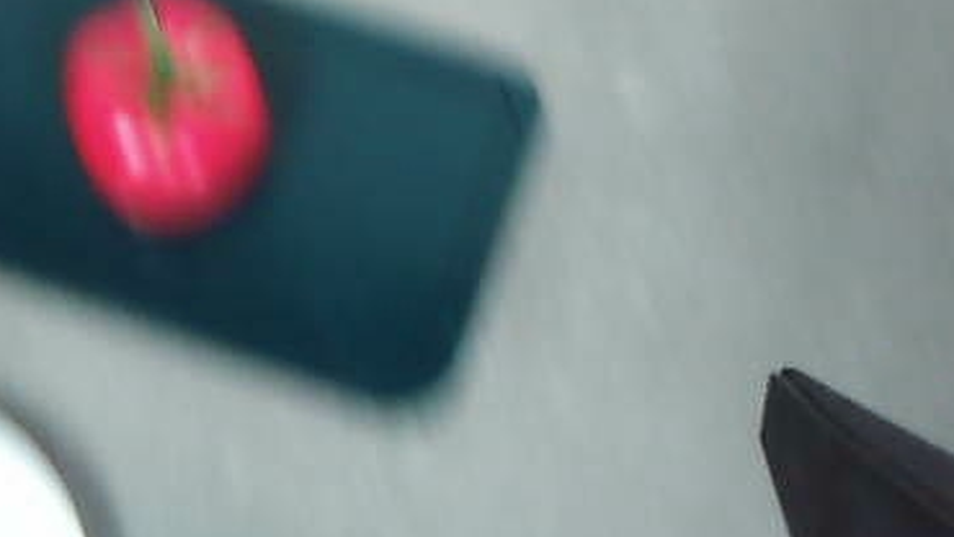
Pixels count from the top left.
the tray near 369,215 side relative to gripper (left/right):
Right.
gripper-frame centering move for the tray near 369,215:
Right by 1 cm, down by 14 cm.
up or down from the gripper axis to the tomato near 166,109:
Down.
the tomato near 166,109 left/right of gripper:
Left.
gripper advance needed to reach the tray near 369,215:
33 cm.
